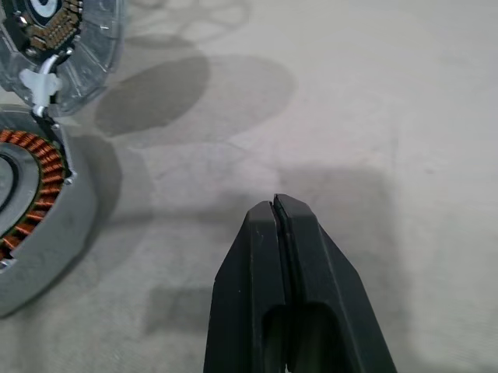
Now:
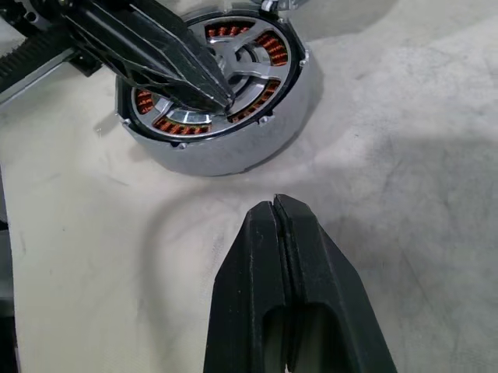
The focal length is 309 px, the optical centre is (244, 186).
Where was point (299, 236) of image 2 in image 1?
on the gripper
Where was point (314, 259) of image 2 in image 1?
on the gripper
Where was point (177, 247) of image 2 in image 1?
out of view
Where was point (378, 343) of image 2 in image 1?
on the gripper
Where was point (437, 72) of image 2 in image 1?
[234, 168]
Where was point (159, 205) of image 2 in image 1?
out of view
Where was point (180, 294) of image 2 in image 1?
out of view
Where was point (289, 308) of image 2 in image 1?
on the gripper
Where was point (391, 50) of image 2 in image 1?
[192, 145]
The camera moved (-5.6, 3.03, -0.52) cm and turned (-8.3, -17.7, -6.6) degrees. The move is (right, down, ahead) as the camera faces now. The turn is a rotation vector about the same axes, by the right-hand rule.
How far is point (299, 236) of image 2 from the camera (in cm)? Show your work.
In image 1: it moves with the camera, so can't triangulate
Estimated depth ≈ 7.0 cm
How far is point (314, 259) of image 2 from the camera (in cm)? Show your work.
In image 1: it moves with the camera, so can't triangulate
Estimated depth ≈ 6.5 cm
